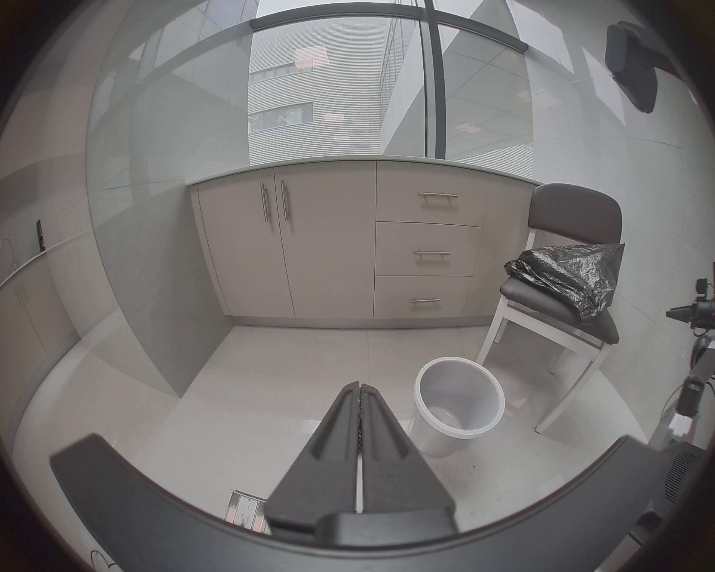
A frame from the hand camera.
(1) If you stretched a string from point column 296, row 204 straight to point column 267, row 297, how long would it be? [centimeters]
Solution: ~45.0 centimeters
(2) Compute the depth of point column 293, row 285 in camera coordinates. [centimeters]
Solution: ~83.0 centimeters
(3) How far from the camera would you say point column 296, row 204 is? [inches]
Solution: ~26.5 inches
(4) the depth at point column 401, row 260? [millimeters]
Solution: ~773 millimeters
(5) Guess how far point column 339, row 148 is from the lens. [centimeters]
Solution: ~102.6 centimeters
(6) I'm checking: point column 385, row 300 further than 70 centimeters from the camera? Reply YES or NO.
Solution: YES
